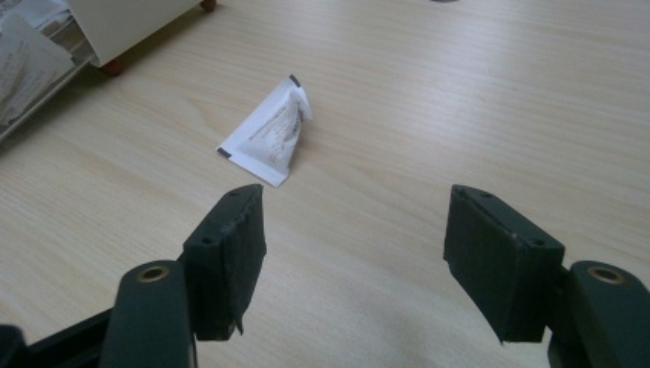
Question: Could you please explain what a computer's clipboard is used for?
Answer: It temporarily holds text or other data that you copy or cut so that you can paste it elsewhere.

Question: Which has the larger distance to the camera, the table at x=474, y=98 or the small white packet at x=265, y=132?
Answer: table

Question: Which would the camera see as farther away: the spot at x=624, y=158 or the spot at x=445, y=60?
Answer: spot at x=445, y=60

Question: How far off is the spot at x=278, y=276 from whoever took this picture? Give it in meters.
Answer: 0.152

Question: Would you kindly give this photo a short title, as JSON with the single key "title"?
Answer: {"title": "Gripper Facing a Small White Packet"}

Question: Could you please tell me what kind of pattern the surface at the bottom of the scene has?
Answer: Light wood grain

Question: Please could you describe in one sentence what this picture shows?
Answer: Two dark gripper fingers reach over a pale wooden surface where a small white packet lies, with part of a light-coloured container holding more packets in the upper left corner.

